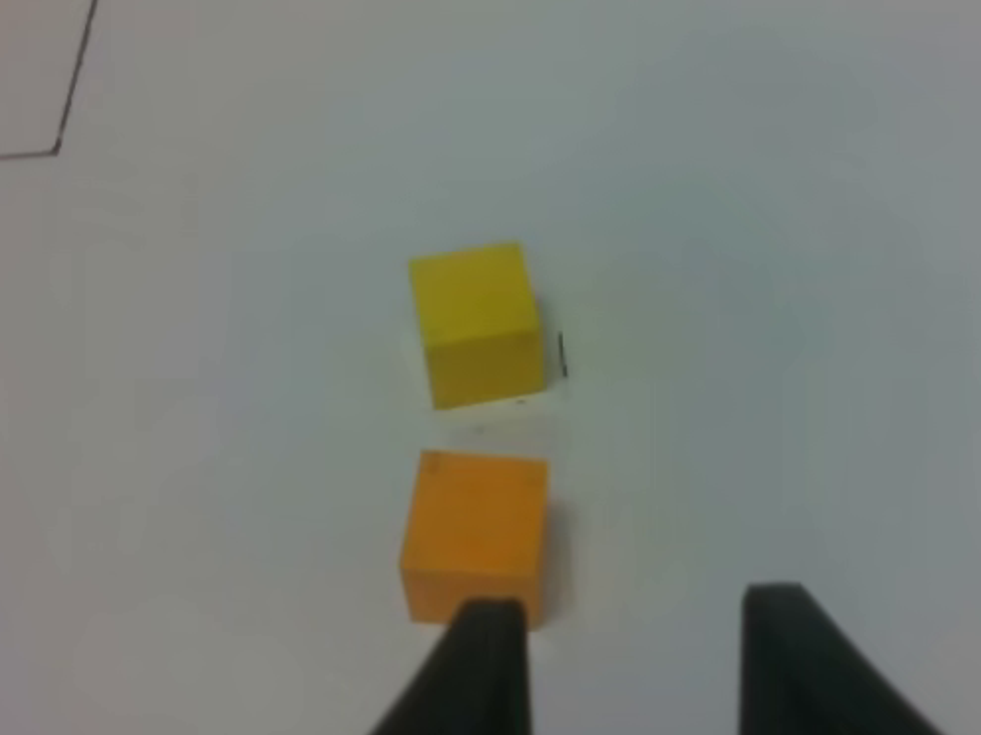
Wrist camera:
**Question:** Does aligning the hand with the yellow cube near (x=474, y=298) involve moving right? Yes or no?
**Answer:** no

**Question:** How far forward is the orange block, measured from the fingertips along where the gripper points?
**Answer:** The remaining forward travel before the fingers are even with the orange block is 22.3 cm.

**Question:** Is the orange block left or right of the gripper, and by how much?
**Answer:** The side offset from the fingertips to the orange block works out to 2.7 cm left.

**Question:** How much farther forward along the gripper's pointing direction is the yellow cube near (x=474, y=298) than the fingertips?
**Answer:** Only counting the approach direction, the yellow cube near (x=474, y=298) is forward of the fingertip plane by 29.2 cm.

